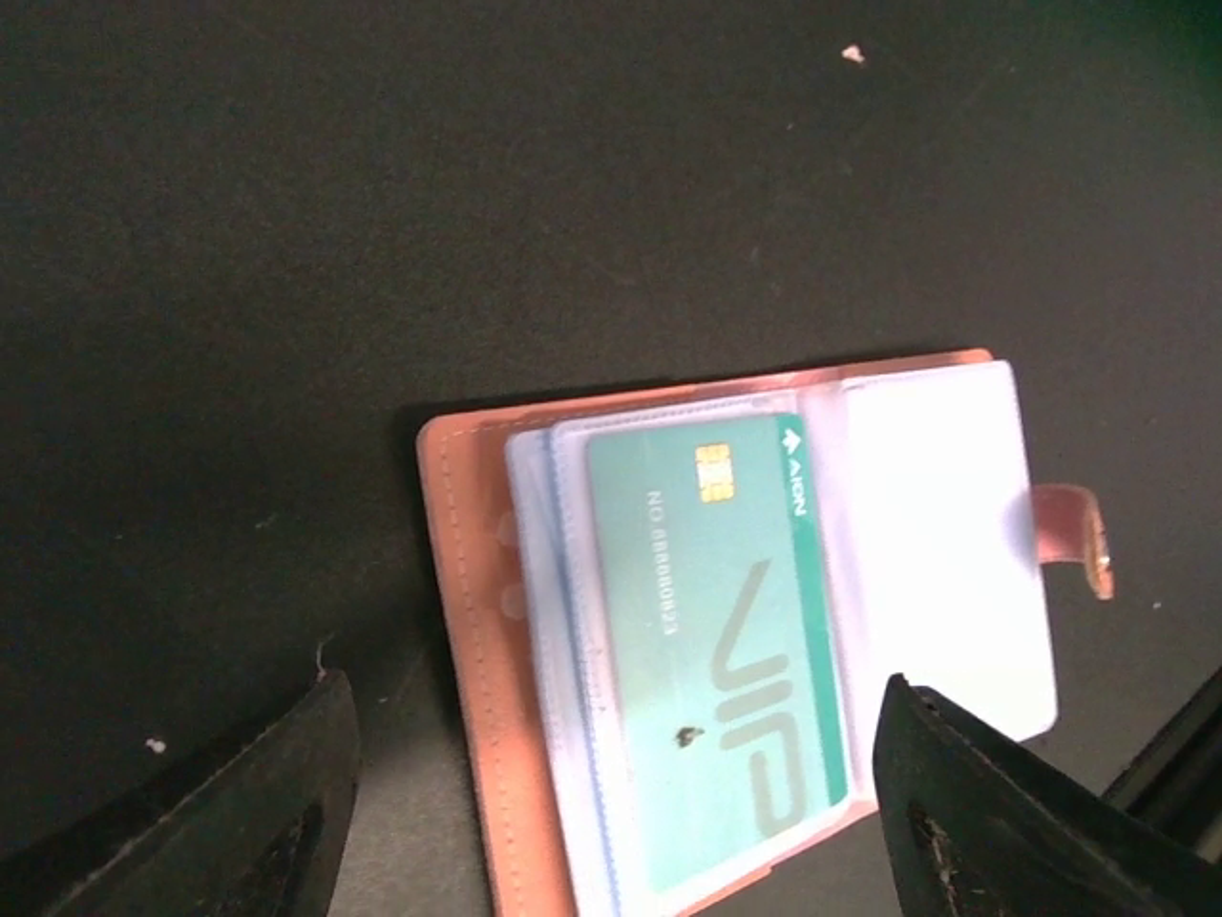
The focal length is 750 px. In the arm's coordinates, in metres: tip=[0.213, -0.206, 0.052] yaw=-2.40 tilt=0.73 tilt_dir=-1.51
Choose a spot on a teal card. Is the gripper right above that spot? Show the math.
Teal card: at (711, 553)
Spot straight below the gripper: (508, 675)
Offset right in the image ≈ 0.040 m
Offset up in the image ≈ 0.022 m
Image right, in the arm's axes = (cos(yaw), sin(yaw)) = (cos(-2.40), sin(-2.40)) = (-0.737, -0.675)
Image up, in the arm's axes = (-sin(yaw), cos(yaw)) = (0.675, -0.737)
Move = offset right × image right + offset up × image up = 0.040 × (-0.737, -0.675) + 0.022 × (0.675, -0.737) = (-0.015, -0.043) m
New position = tip + move = (0.213, -0.206) + (-0.015, -0.043) = (0.198, -0.249) m
Distance to move = √((-0.015)² + (-0.043)²) = 0.046 m
Lined up (within 0.02 m)? 0.046 ≥ 0.02, so no
